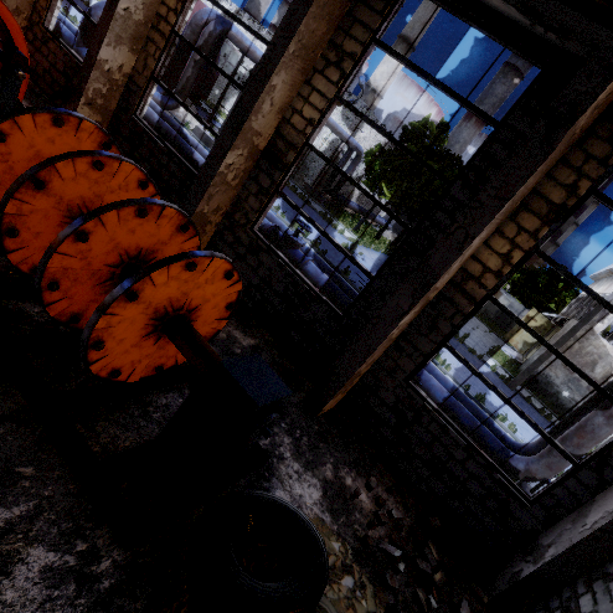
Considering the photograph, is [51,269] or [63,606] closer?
[63,606]

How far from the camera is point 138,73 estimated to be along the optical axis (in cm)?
1012

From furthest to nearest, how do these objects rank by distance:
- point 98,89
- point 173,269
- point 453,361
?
point 453,361 > point 98,89 > point 173,269

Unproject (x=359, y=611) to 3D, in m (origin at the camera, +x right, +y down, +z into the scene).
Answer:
(0.61, 3.52, 4.26)

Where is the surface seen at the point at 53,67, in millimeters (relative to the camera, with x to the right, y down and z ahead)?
(-6762, -6354, 11666)

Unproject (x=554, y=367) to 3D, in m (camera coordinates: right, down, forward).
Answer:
(16.25, 4.10, 24.94)

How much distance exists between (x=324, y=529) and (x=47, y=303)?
427 centimetres

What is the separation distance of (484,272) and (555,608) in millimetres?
4950

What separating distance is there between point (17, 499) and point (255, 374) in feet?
7.44

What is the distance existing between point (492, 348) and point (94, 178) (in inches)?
1186

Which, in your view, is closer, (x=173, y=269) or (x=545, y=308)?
(x=173, y=269)

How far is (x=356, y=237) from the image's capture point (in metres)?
30.8

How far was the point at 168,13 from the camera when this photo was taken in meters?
9.61

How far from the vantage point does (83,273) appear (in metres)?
4.52

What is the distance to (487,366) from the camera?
914 inches

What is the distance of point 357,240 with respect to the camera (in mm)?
28433

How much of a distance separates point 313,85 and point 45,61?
861 cm

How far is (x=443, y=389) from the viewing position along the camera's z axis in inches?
392

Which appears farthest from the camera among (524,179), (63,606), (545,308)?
(545,308)

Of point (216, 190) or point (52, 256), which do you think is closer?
point (52, 256)

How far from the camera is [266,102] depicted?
769 centimetres

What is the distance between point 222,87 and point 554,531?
1665 inches

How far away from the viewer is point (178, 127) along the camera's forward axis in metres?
15.4
